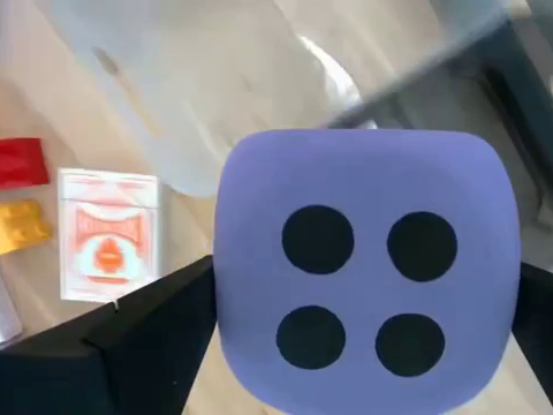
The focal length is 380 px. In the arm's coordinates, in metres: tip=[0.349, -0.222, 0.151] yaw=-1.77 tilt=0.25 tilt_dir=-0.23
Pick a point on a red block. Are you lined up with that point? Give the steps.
Red block: pixel (0, 163)
Going straight down, the gripper lands at: (363, 273)
Error right in the image ≈ -0.225 m
Error up in the image ≈ 0.033 m
Image right, in the arm's axes = (cos(yaw), sin(yaw)) = (cos(-1.77), sin(-1.77)) = (-0.198, -0.980)
Image up, in the arm's axes = (-sin(yaw), cos(yaw)) = (0.980, -0.198)
Move = error right · image right + error up · image up = -0.225 · (-0.198, -0.980) + 0.033 · (0.980, -0.198) = (0.077, 0.214) m
Target = tip + move = (0.349, -0.222) + (0.077, 0.214) = (0.426, -0.008) m
Length of the move = √(0.077² + 0.214²) = 0.227 m
Lined up (within 0.02 m)? 0.227 ≥ 0.02, so no
